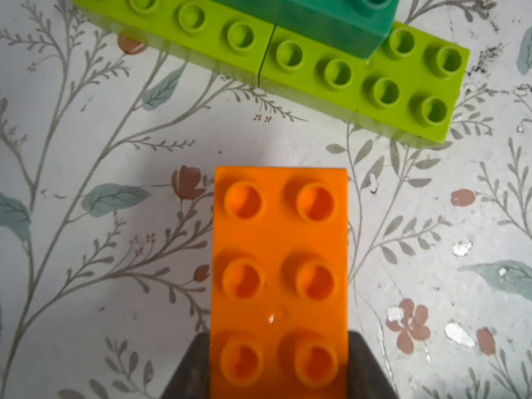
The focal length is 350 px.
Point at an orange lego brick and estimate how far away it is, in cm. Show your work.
Pixel: (278, 325)
Opposite edges: (211, 317), (346, 319)
Apparent size = √((346 - 211)² + (319 - 317)²) = 135 px
Physical size ≈ 3.0 cm
Depth = focal length × physical size / apparent size = 350 × 3.0 / 135 = 7.8 cm
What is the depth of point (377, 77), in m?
0.115
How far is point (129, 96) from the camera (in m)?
0.126
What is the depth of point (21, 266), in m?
0.122
